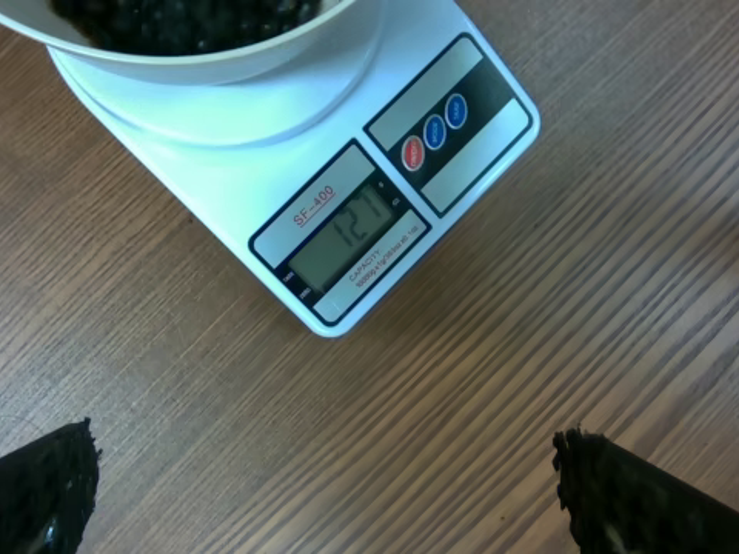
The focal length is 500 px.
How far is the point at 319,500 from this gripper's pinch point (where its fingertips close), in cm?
17.3

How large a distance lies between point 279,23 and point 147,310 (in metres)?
0.14

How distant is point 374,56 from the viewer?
22.1 cm

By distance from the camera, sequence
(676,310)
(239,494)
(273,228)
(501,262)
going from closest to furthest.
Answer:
(273,228) → (239,494) → (501,262) → (676,310)

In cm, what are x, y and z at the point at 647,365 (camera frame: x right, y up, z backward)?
(15.2, -4.9, -28.1)

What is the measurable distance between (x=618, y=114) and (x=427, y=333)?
6.13 inches

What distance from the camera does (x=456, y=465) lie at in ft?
0.86

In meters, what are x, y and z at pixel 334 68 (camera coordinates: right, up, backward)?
(-0.015, 0.087, -0.208)

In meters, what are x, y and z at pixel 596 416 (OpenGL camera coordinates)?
(0.122, -0.075, -0.276)

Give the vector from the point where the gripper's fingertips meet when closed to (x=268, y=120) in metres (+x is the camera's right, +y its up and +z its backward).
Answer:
(-0.036, 0.099, -0.112)

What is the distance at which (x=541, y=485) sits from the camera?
27.1 cm

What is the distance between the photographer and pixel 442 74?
0.756 feet

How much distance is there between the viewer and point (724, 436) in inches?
11.52

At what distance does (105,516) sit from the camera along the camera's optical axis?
228 mm

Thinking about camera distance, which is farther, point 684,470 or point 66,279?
point 684,470

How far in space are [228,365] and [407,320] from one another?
0.09 m

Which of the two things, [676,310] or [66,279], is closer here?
[66,279]

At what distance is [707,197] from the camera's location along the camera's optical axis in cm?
28.5

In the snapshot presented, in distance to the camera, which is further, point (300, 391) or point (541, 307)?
point (541, 307)

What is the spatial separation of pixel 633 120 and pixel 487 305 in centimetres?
12.8

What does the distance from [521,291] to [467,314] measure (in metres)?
0.03

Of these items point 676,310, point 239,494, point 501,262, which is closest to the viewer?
point 239,494

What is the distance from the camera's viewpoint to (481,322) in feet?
0.86

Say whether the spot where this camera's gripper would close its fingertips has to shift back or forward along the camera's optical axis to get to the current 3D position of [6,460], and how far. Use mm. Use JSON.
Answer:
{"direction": "back", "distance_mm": 24}

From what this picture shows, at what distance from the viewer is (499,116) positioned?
9.46 inches

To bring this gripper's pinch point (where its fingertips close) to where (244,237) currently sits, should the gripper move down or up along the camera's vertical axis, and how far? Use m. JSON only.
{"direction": "up", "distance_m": 0.051}

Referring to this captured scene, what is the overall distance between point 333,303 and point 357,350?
0.03 m
